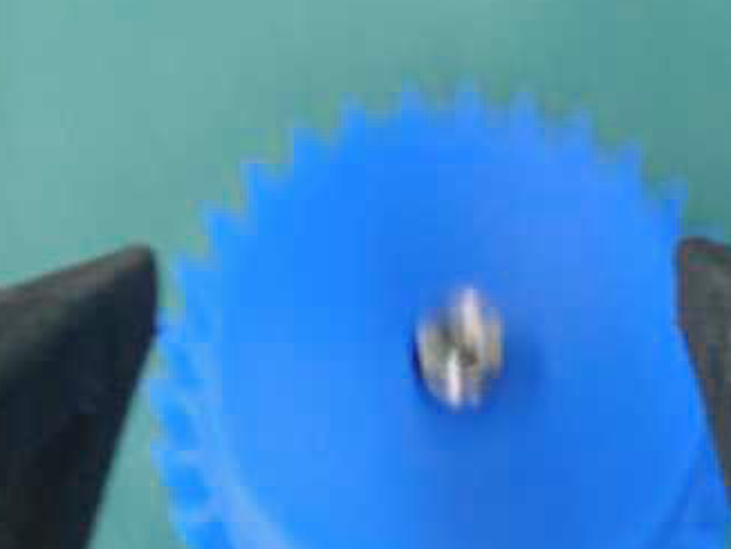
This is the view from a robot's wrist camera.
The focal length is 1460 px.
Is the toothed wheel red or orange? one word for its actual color Blue
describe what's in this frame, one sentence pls A blurry close-up of a blue toothed gear with a shiny metallic piece at its center, sitting between two dark gripper fingers against a plain green-teal background.
What distance is the shaft @ (460, 346) from the camera at? 7.7 in.
